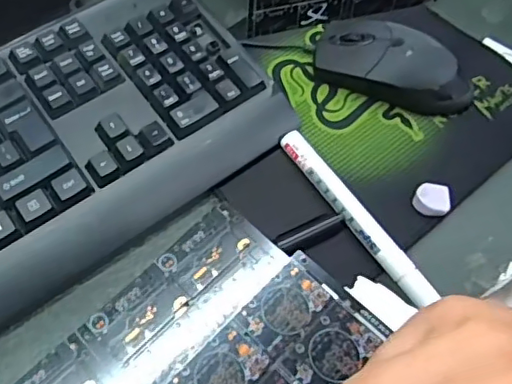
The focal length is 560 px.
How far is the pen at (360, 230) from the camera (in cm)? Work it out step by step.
Edge pixels: (286, 135), (431, 304)
Actual span across the view ~ 14.1 cm
Span in pixels = sqrt((431 - 286)**2 + (304 - 135)**2) = 223 px
Distance from the camera = focal length * actual span / span in pixels = 560 * 14.1 / 223 = 35.4 cm
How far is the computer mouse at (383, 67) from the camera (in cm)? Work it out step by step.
Edge pixels: (316, 44), (473, 95)
Actual span across the view ~ 12.2 cm
Span in pixels = sqrt((473 - 316)**2 + (95 - 44)**2) = 165 px
Distance from the camera = focal length * actual span / span in pixels = 560 * 12.2 / 165 = 41.4 cm
